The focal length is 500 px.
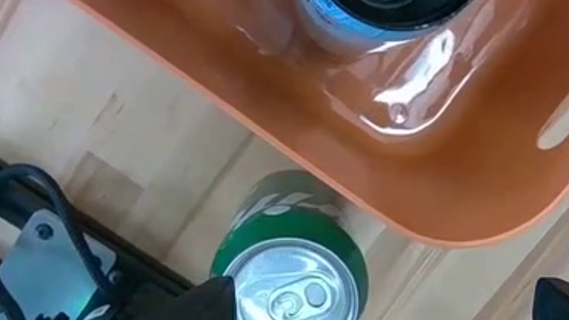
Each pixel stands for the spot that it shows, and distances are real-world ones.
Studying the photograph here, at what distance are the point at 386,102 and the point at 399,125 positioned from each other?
0.050ft

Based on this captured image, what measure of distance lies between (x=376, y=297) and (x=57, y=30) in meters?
0.241

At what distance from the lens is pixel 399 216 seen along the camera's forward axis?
18.9 cm

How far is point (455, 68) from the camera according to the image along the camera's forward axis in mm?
283

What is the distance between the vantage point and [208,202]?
0.306 m

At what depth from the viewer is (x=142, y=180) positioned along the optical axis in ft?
1.002

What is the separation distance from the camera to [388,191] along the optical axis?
0.216 meters

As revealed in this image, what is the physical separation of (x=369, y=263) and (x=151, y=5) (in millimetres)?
191

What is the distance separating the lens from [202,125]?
0.299 m

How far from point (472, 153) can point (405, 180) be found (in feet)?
0.130

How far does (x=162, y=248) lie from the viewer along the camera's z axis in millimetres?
311

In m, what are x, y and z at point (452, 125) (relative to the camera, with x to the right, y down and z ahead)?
(0.098, -0.020, 0.282)

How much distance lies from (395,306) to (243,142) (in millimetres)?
142

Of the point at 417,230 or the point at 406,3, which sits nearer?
the point at 406,3

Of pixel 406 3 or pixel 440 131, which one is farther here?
pixel 440 131

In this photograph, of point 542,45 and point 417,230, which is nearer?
point 417,230

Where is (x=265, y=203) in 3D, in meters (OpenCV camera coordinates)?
(-0.008, 0.019, 0.217)

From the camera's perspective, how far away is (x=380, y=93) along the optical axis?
0.287m

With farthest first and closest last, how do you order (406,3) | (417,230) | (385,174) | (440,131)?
(440,131) > (385,174) > (417,230) > (406,3)

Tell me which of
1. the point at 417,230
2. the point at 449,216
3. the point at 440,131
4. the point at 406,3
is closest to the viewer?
the point at 406,3

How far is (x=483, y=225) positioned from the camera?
18.9 cm

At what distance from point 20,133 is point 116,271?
9.6 centimetres

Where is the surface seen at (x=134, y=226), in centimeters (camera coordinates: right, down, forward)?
(-8.9, 4.1, 31.0)
